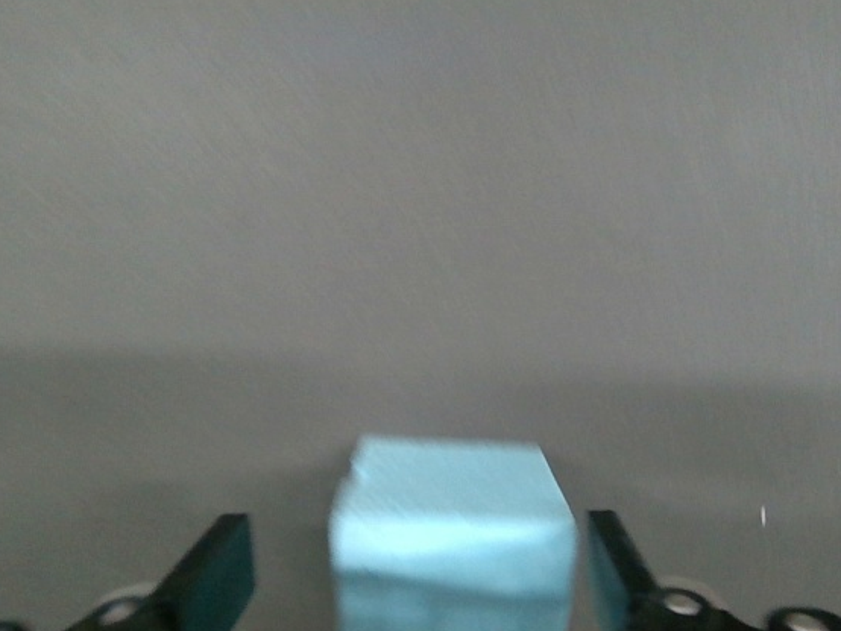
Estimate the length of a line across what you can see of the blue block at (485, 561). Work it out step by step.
Actual size ≈ 6.1 cm
Edges: (330, 561), (576, 561)
Size in the image = 576 - 330 = 246 px
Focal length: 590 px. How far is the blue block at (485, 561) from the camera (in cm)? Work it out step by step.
Depth = focal length * actual size / size in the image = 590 * 6.1 / 246 = 14.6 cm
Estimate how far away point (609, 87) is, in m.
0.176
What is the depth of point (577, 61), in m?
0.175
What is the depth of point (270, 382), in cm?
18.5
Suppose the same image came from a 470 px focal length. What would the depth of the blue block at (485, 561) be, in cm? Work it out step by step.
Depth = focal length * actual size / size in the image = 470 * 6.1 / 246 = 11.7 cm
